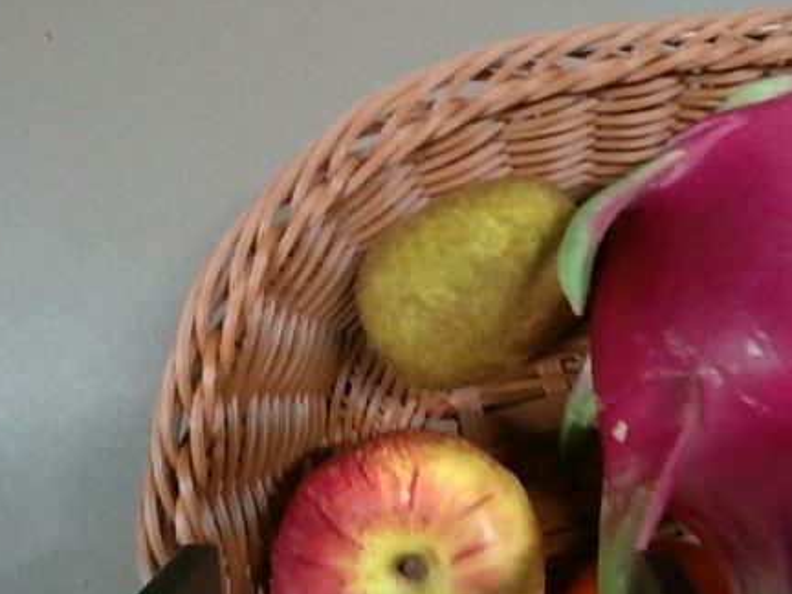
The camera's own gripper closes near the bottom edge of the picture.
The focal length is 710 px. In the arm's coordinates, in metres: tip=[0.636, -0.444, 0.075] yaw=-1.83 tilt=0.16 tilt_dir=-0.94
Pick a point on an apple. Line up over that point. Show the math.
Apple: pixel (406, 585)
Where the gripper would land: (430, 588)
Gap right in the image ≈ -0.006 m
Gap up in the image ≈ 0.000 m
Image right, in the arm's axes = (cos(yaw), sin(yaw)) = (cos(-1.83), sin(-1.83)) = (-0.256, -0.967)
Image up, in the arm's axes = (-sin(yaw), cos(yaw)) = (0.967, -0.256)
Move = gap right × image right + gap up × image up = -0.006 × (-0.256, -0.967) + 0.000 × (0.967, -0.256) = (0.002, 0.006) m
Target = tip + move = (0.636, -0.444) + (0.002, 0.006) = (0.638, -0.438) m
Length of the move = √(0.002² + 0.006²) = 0.006 m
Already lined up (within 0.02 m)? 0.006 < 0.02, so yes
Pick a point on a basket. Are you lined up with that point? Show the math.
Basket: pixel (275, 380)
Where the gripper would land: (430, 588)
Gap right in the image ≈ -0.040 m
Gap up in the image ≈ 0.048 m
Image right, in the arm's axes = (cos(yaw), sin(yaw)) = (cos(-1.83), sin(-1.83)) = (-0.256, -0.967)
Image up, in the arm's axes = (-sin(yaw), cos(yaw)) = (0.967, -0.256)
Move = gap right × image right + gap up × image up = -0.040 × (-0.256, -0.967) + 0.048 × (0.967, -0.256) = (0.057, 0.026) m
Target = tip + move = (0.636, -0.444) + (0.057, 0.026) = (0.693, -0.418) m
Length of the move = √(0.057² + 0.026²) = 0.063 m
Lined up (within 0.02 m)? 0.063 ≥ 0.02, so no
